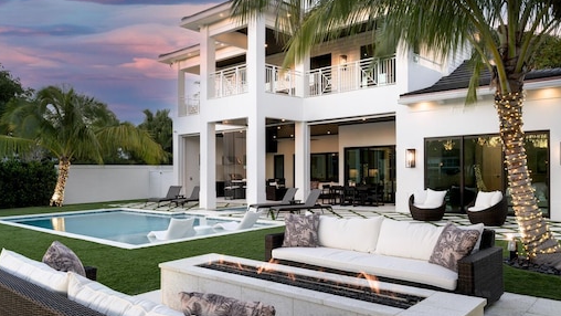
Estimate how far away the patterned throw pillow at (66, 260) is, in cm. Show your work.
Edge pixels: (45, 251), (86, 275)
Actual size ≈ 35.4 cm
Size in pixels = √((86 − 45)² + (275 − 251)²) = 48 px
Focal length ≈ 450 px
Depth = focal length × actual size ÷ size in pixels = 450 × 35.4 ÷ 48 = 331.9 cm
